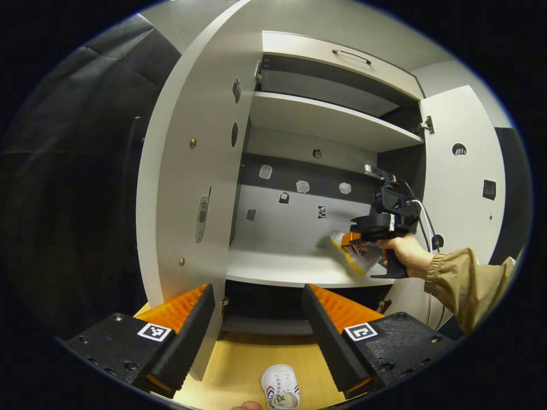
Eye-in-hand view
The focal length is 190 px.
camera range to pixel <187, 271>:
13.0 cm
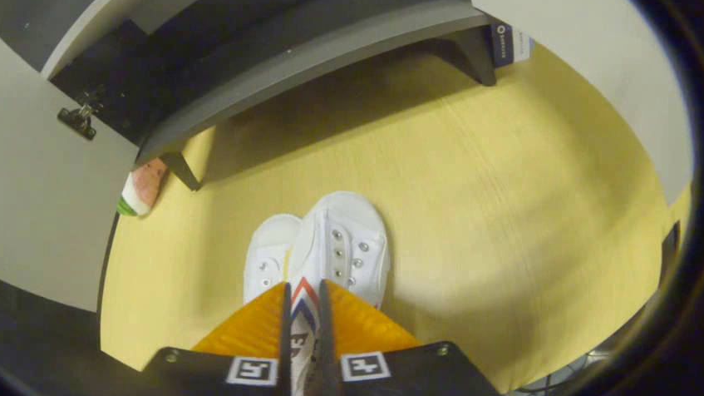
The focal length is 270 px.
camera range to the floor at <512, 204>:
23.0 cm
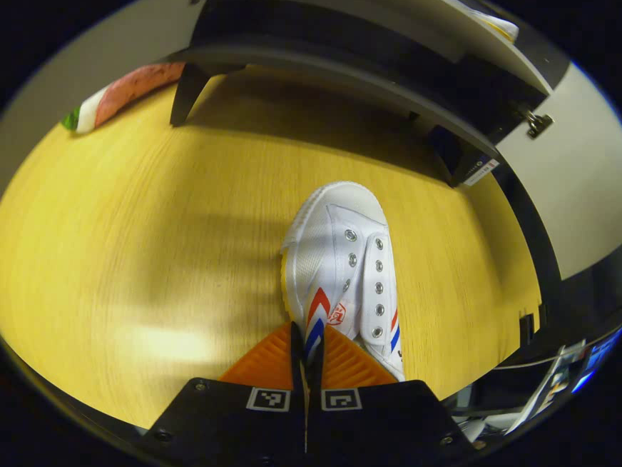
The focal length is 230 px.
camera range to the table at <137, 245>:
14.4 cm
